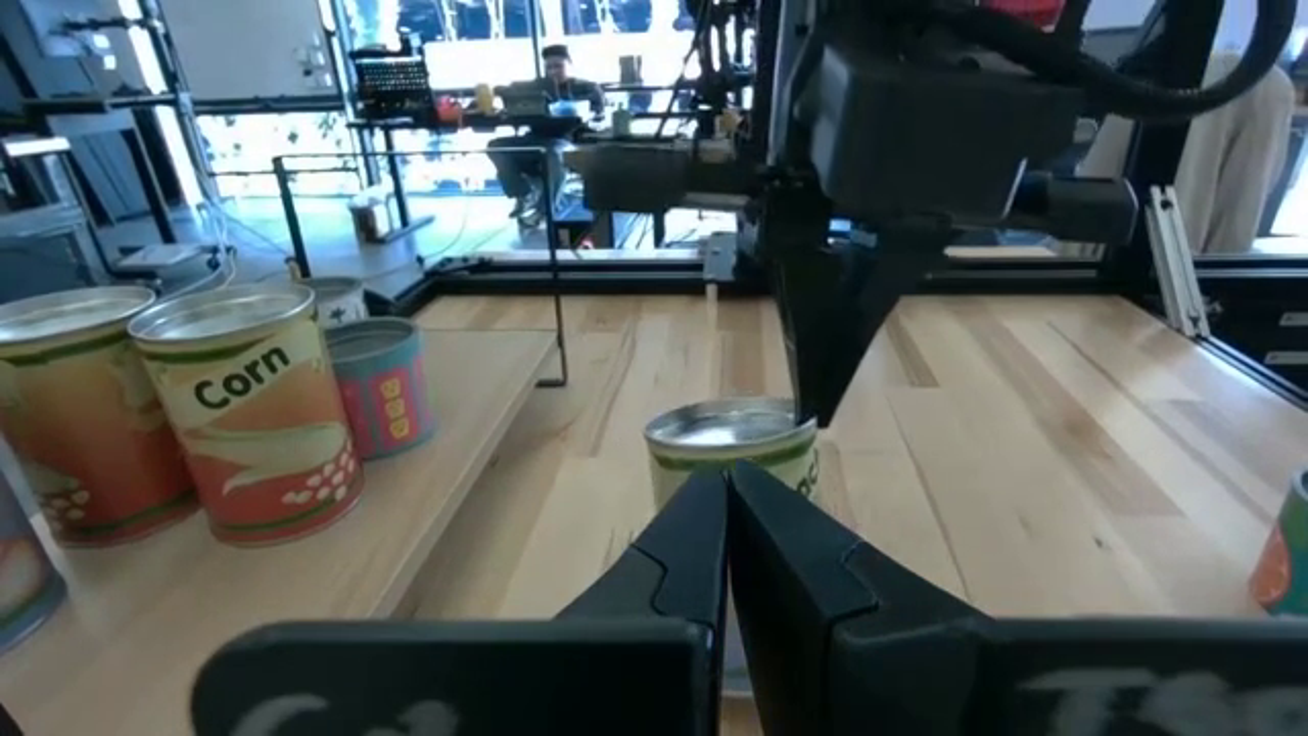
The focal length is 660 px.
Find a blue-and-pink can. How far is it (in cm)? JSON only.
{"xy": [375, 346], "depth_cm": 35.6}
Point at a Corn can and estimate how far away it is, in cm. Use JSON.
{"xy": [229, 340], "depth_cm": 25.4}
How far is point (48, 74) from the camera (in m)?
3.13
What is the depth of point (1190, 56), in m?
0.57
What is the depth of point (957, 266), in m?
0.70
